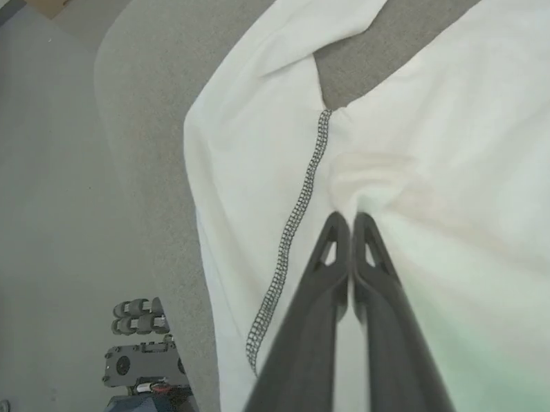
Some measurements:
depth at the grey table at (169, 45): 10.5 inches
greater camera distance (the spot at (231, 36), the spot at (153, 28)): the spot at (153, 28)
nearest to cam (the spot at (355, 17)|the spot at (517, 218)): the spot at (517, 218)
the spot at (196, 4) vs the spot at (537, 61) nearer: the spot at (537, 61)
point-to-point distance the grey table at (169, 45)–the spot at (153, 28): 1.2 inches
